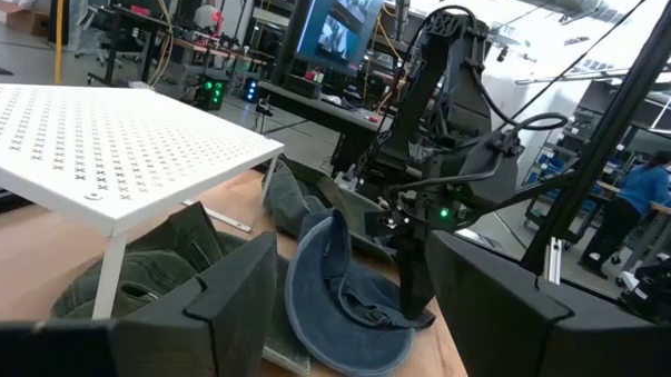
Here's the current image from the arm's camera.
Question: Are my fingertips within 500 millimeters of the fabric @ 353,328? Write 1 for yes and 0 for no.
Answer: 1

